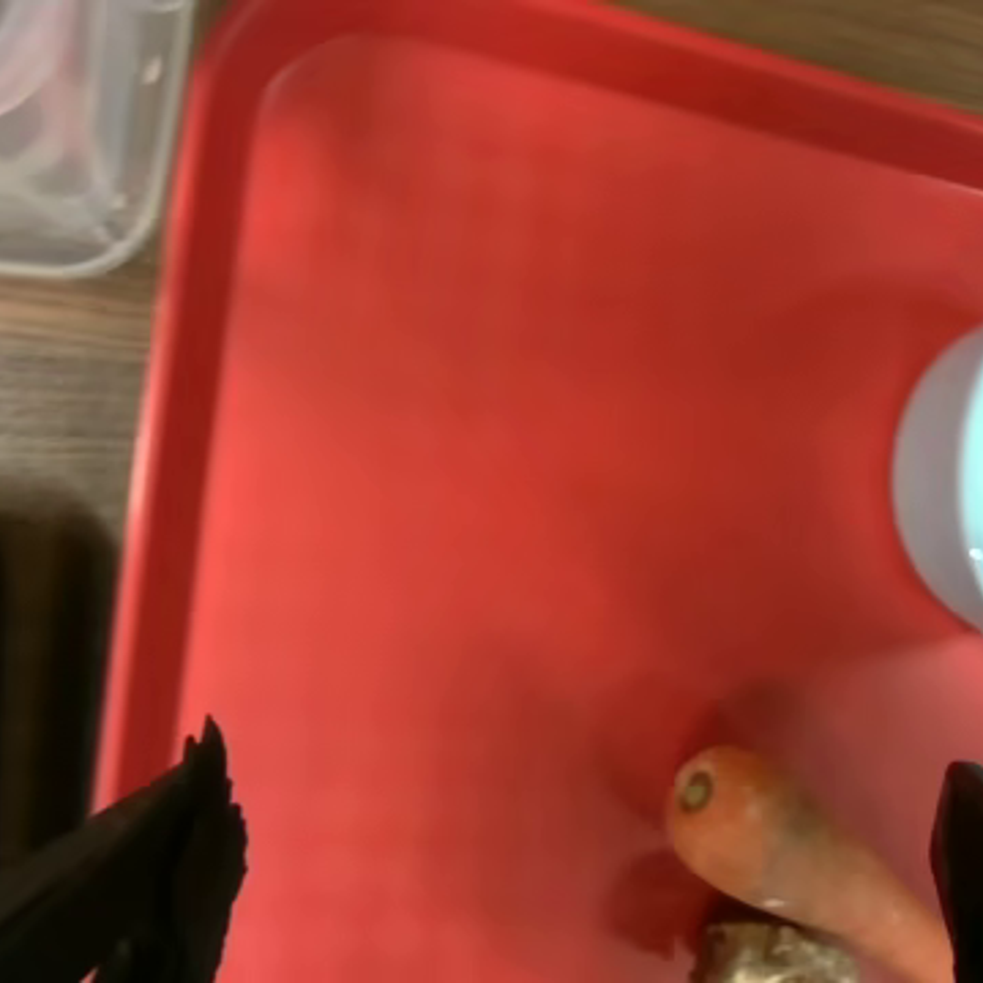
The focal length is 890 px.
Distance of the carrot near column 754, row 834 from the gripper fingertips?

I'd put it at 0.148 metres.

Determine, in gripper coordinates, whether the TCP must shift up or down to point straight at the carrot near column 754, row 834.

Go down.

